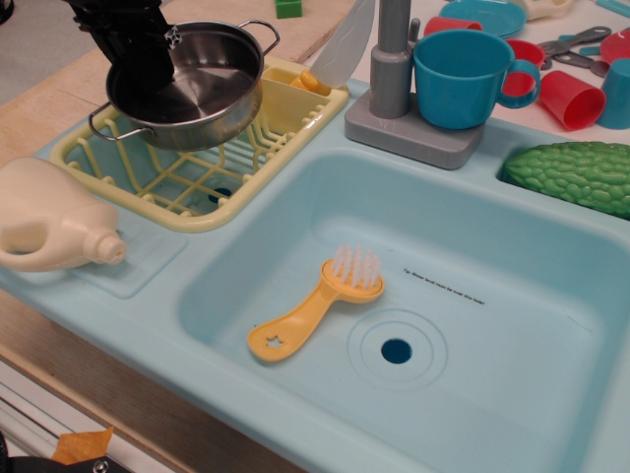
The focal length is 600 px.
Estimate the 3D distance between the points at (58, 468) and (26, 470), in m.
0.014
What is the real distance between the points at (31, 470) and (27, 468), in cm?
0.3
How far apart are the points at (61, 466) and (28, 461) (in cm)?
1.6
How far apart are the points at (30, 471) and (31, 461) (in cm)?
0.4
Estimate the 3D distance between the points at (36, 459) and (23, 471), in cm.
0.7
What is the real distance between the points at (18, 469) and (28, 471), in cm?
0.5
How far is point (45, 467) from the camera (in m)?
0.263
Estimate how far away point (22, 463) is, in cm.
26.5
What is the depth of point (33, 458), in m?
0.266
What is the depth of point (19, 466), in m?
0.264
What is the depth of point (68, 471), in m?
0.261
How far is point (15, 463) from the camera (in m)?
0.265
